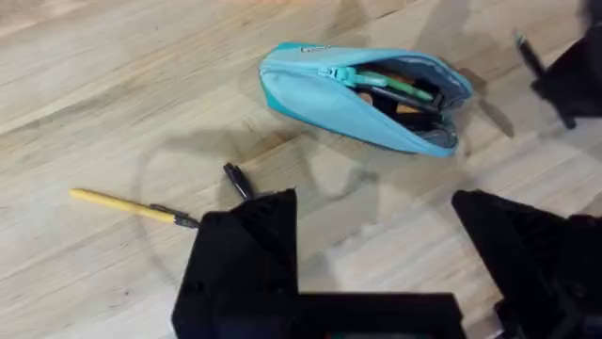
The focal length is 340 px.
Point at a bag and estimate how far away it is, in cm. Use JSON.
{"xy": [310, 74], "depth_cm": 32.9}
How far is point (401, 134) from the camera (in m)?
0.34
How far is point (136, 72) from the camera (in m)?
0.38
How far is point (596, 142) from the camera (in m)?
0.48
